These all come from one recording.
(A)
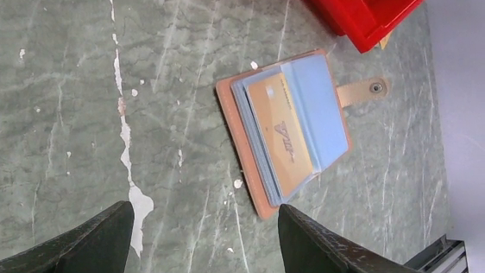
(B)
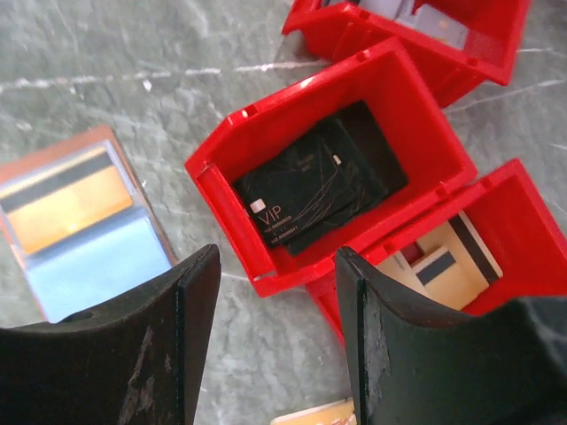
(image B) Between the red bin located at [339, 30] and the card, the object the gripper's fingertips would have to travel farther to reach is the red bin.
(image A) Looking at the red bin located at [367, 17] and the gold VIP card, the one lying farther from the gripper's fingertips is the red bin.
